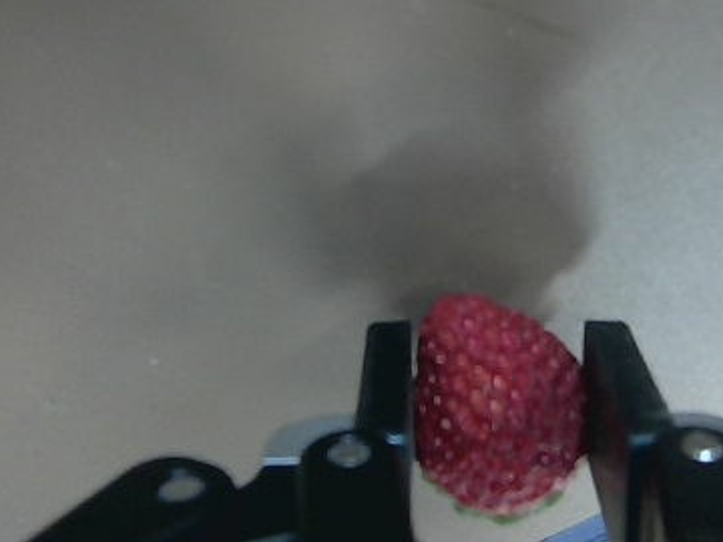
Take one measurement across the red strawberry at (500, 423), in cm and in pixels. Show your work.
Physical size ≈ 3.1 cm
Endpoints: (500, 306), (500, 514)
Size in the image = 514 - 306 = 208 px
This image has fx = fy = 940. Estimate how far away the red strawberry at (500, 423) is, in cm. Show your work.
Depth = focal length · physical size / size in the image = 940 · 3.1 / 208 = 14.0 cm
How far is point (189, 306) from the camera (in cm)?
16.2
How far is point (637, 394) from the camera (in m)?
0.129
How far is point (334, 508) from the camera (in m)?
0.100
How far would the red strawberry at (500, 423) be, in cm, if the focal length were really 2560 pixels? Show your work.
Depth = focal length · physical size / size in the image = 2560 · 3.1 / 208 = 38.2 cm
